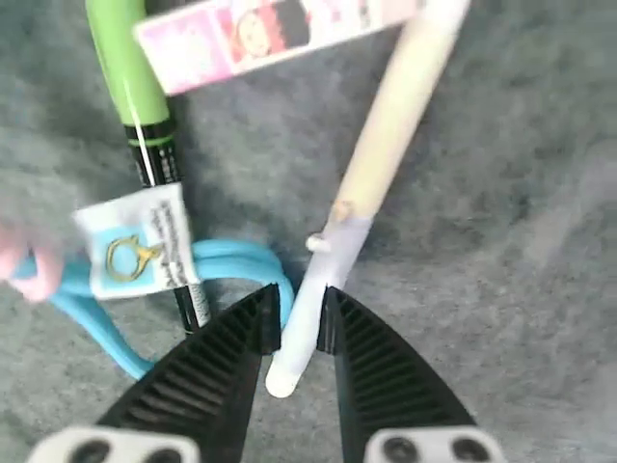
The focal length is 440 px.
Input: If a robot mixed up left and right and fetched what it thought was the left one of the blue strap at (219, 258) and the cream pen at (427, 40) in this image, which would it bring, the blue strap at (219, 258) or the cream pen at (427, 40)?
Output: The cream pen
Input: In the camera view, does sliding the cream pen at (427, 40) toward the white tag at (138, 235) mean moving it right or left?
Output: Left
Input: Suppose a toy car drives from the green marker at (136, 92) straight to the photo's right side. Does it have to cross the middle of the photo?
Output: Yes
